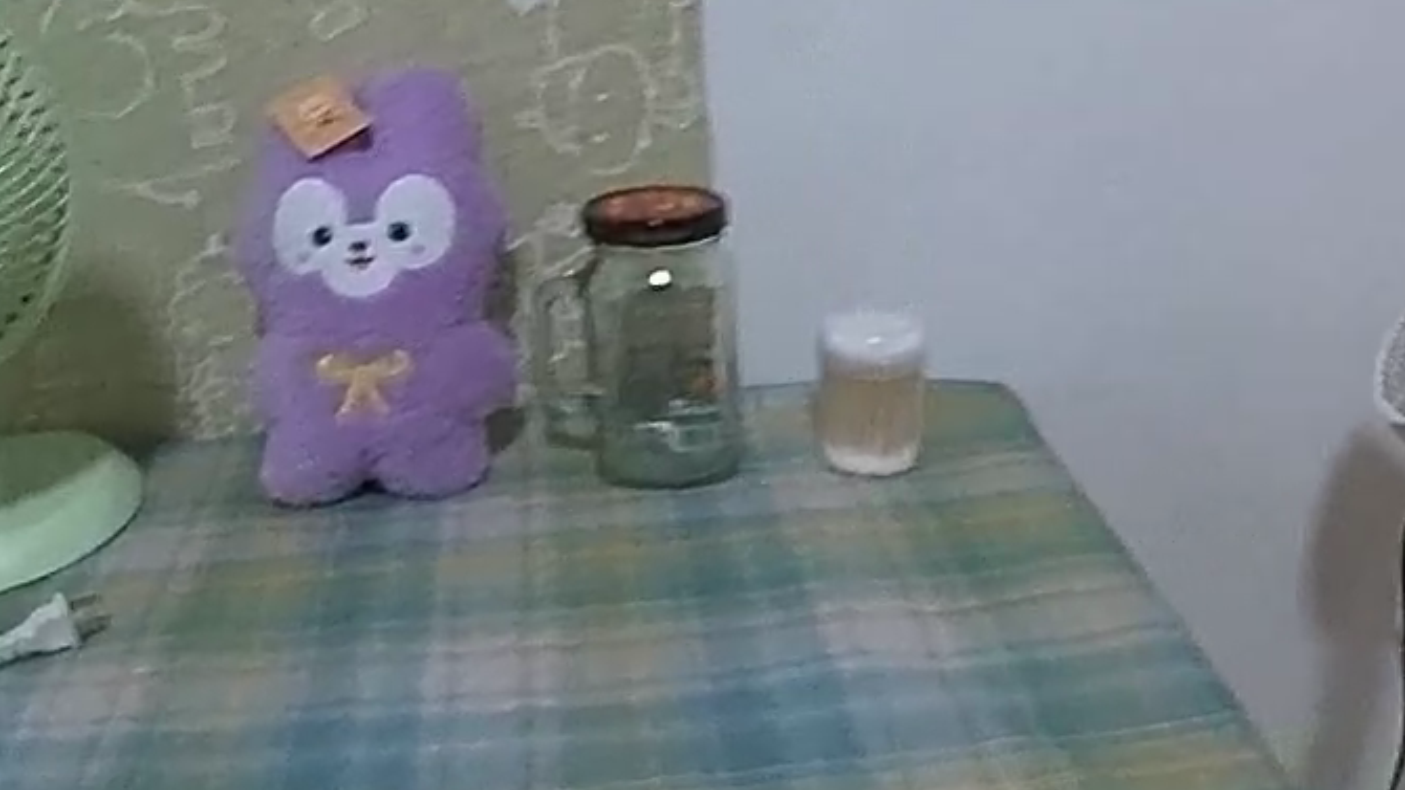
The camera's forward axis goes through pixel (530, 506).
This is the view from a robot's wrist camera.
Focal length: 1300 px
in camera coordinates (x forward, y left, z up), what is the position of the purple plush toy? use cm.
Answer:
(62.9, 7.9, 14.7)
